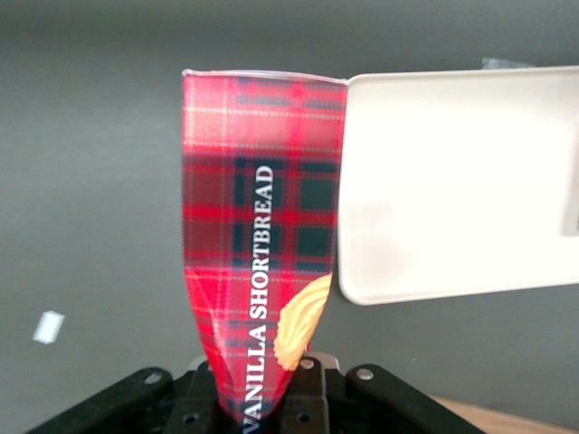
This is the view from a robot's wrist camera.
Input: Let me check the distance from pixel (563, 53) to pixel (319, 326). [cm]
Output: 44.1 cm.
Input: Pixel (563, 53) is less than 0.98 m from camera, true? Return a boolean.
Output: True
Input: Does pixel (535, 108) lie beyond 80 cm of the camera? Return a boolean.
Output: False
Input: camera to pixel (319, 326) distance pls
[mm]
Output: 442 mm.
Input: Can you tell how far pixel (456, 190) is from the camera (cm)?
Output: 43.0 cm.
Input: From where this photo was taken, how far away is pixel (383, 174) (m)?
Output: 0.417 m.
